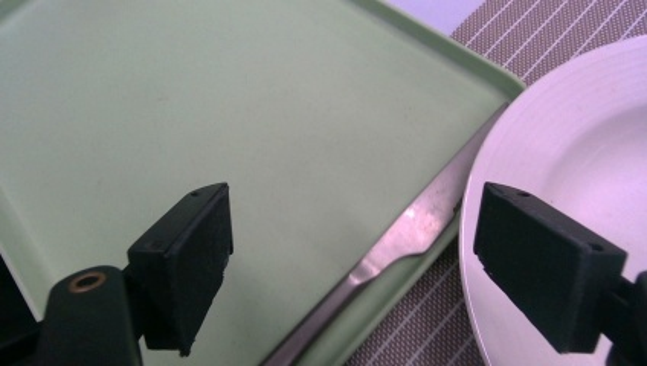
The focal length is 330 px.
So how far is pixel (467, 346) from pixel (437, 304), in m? 0.022m
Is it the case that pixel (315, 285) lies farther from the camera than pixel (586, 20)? no
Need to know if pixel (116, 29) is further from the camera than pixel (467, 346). yes
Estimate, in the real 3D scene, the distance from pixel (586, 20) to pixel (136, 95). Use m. 0.291m
